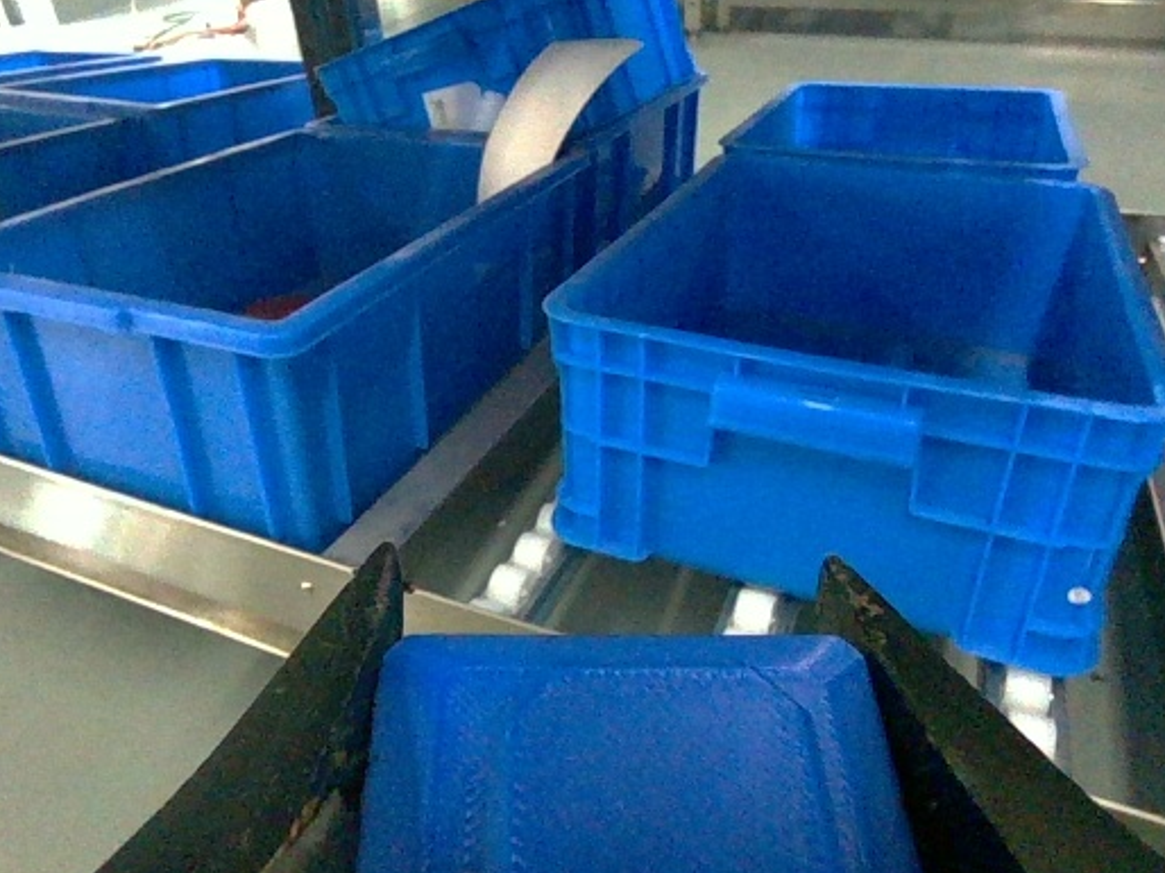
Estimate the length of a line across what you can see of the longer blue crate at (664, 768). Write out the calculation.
Real size ≈ 3.9 cm
Edge pixels: (370, 768), (891, 768)
Apparent size = 891 − 370 = 521 px
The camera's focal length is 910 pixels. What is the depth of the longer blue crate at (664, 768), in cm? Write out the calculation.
Depth = focal length × real size / apparent size = 910 × 3.9 / 521 = 6.8 cm
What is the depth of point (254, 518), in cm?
59.0
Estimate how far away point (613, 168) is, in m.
1.003
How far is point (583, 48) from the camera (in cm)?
88.5
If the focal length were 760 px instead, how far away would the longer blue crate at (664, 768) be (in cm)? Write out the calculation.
Depth = focal length × real size / apparent size = 760 × 3.9 / 521 = 5.7 cm
